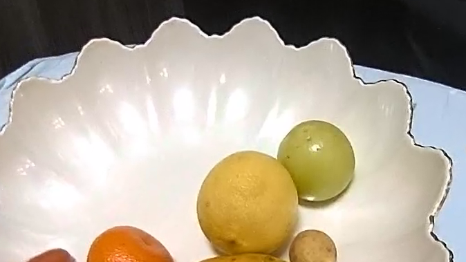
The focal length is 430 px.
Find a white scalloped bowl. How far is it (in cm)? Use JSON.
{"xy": [132, 135], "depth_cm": 29.9}
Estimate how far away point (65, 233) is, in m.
0.249
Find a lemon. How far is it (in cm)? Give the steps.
Pixel: (248, 203)
Edges: (196, 202), (298, 204)
Apparent size = √((298 - 196)² + (204 - 202)²) = 102 px
Real size ≈ 5.3 cm
Distance from the camera = focal length × real size / apparent size = 430 × 5.3 / 102 = 22.3 cm
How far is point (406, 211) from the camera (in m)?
0.218
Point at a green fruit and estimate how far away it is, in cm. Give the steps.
Pixel: (315, 160)
Edges: (299, 124), (338, 196)
Apparent size = √((338 - 299)² + (196 - 124)²) = 82 px
Real size ≈ 4.9 cm
Distance from the camera = focal length × real size / apparent size = 430 × 4.9 / 82 = 25.7 cm
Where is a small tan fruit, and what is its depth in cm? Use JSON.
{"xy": [313, 254], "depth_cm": 21.8}
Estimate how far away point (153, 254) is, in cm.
20.4
